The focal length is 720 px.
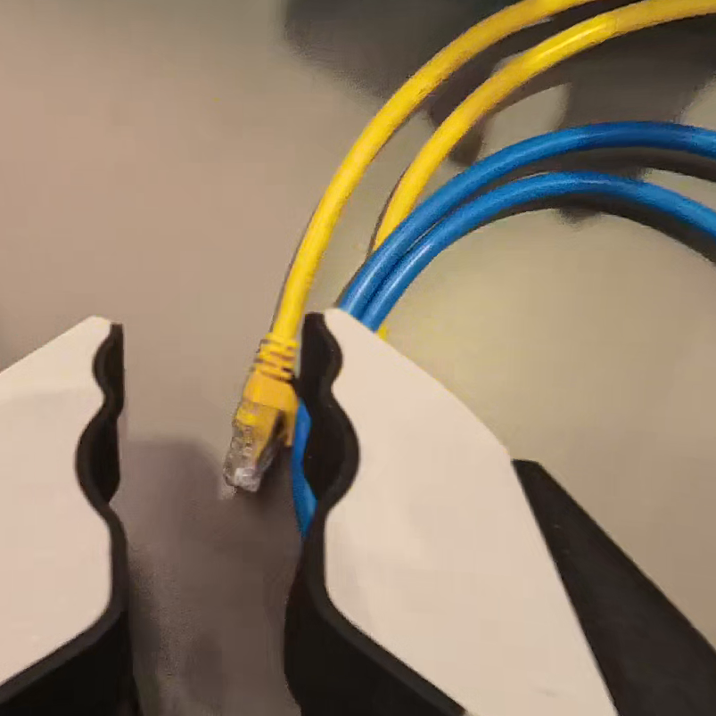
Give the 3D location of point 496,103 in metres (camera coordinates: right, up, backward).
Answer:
(0.034, 0.067, -0.204)

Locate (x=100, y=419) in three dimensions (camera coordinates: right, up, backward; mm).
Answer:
(-36, -9, -93)

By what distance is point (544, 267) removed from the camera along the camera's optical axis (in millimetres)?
202

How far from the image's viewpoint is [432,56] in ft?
0.67

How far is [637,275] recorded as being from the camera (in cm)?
20.4

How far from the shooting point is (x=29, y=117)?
0.19 metres

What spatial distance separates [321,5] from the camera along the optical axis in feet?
0.66

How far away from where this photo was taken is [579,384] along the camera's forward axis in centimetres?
20.0

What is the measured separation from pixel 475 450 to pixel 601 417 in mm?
110

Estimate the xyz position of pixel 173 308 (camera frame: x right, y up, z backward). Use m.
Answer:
(-0.052, 0.013, -0.189)

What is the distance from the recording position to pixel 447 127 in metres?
0.19

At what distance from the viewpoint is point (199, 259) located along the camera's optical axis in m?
0.19

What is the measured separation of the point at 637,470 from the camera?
7.86 inches
